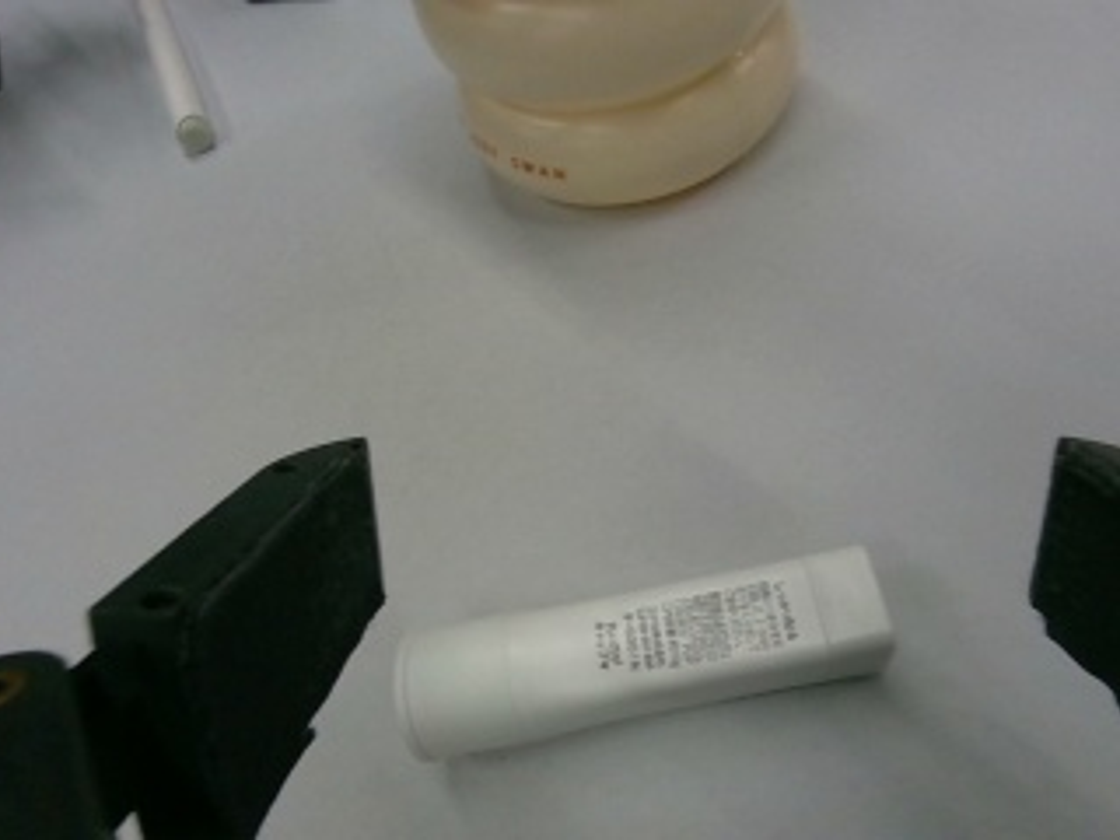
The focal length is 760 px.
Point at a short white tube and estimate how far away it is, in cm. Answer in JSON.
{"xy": [645, 649], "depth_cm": 13.6}
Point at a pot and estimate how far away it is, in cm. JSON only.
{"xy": [624, 92], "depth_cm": 18.5}
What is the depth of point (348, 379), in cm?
20.8
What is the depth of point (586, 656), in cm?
13.7
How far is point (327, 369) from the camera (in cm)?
21.2
